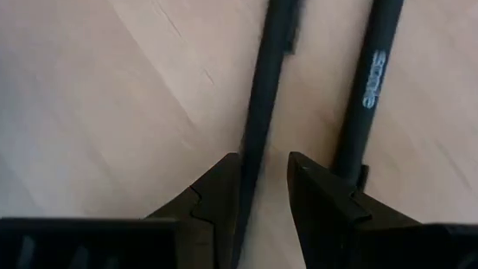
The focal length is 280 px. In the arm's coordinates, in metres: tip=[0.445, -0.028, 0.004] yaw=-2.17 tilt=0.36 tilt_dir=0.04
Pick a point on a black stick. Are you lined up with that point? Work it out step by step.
Black stick: at (264, 97)
Where the gripper would land: (266, 162)
Gap right in the image: about -0.001 m
Gap up in the image: about 0.026 m
Image right, in the arm's axes = (cos(yaw), sin(yaw)) = (cos(-2.17), sin(-2.17)) = (-0.564, -0.826)
Image up, in the arm's axes = (-sin(yaw), cos(yaw)) = (0.826, -0.564)
Move = gap right * image right + gap up * image up = -0.001 * (-0.564, -0.826) + 0.026 * (0.826, -0.564) = (0.022, -0.014) m
Goal = tip + move = (0.445, -0.028) + (0.022, -0.014) = (0.467, -0.042) m
Length of the move = sqrt(0.022^2 + (-0.014)^2) = 0.026 m
Lined up (within 0.02 m)? 0.026 >= 0.02, so no
